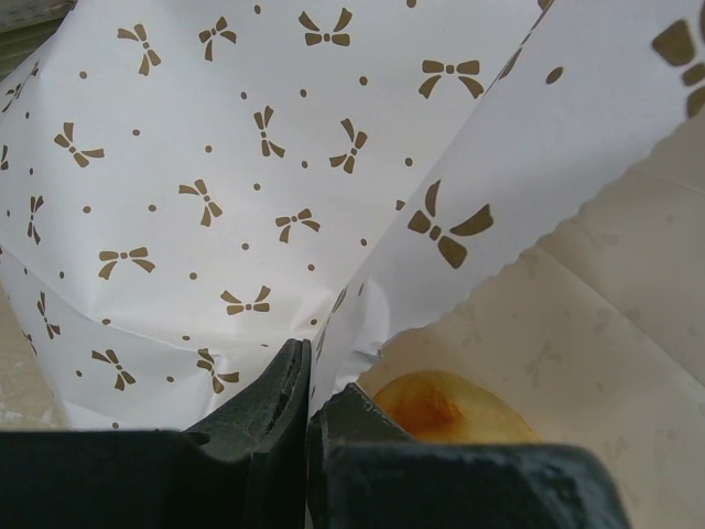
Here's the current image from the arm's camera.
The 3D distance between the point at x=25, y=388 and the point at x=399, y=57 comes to 30.9 cm.
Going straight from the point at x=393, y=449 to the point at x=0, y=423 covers 36.4 cm.
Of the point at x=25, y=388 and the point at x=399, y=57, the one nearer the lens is the point at x=399, y=57.
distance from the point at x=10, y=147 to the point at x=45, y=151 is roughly 2.3 cm
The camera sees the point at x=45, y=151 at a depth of 18.7 cm.
